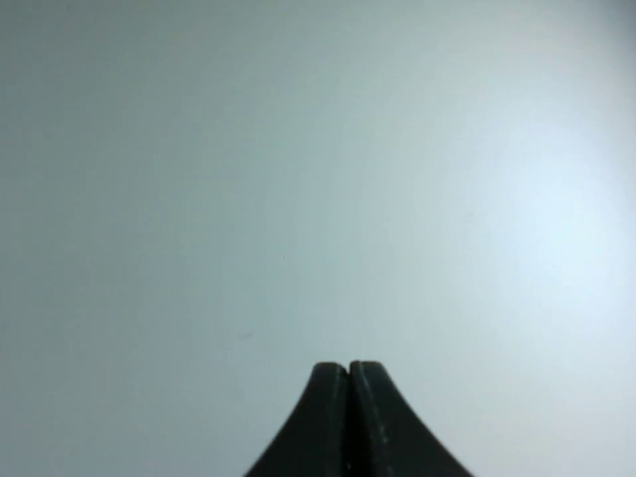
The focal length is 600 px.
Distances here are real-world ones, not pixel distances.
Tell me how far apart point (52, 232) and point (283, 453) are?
34.0 centimetres

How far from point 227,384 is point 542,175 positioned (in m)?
0.286

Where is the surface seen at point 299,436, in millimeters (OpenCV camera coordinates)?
(-3, 28, 86)

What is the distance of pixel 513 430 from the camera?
0.412 m

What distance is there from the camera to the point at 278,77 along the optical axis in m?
0.441

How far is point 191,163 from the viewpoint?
0.409m

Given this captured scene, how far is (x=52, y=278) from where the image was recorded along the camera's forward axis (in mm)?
373

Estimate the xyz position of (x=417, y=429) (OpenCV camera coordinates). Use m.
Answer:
(0.015, 0.028, 0.087)

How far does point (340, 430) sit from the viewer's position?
88mm

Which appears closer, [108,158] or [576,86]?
[108,158]

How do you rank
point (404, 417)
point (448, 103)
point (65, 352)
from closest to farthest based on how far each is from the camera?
point (404, 417) → point (65, 352) → point (448, 103)

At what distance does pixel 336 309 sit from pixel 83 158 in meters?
0.193

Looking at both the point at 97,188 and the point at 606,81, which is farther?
the point at 606,81

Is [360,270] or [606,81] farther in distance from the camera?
[606,81]

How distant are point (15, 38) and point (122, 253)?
164mm

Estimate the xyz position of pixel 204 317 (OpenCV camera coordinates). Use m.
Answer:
(-0.073, 0.051, 0.385)

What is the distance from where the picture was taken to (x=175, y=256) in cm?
39.1

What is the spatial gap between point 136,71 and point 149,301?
161mm

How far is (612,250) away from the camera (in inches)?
18.26

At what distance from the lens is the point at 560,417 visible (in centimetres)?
42.2

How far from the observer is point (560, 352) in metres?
0.434

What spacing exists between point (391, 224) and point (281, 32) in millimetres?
165

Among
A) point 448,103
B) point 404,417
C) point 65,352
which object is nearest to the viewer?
point 404,417
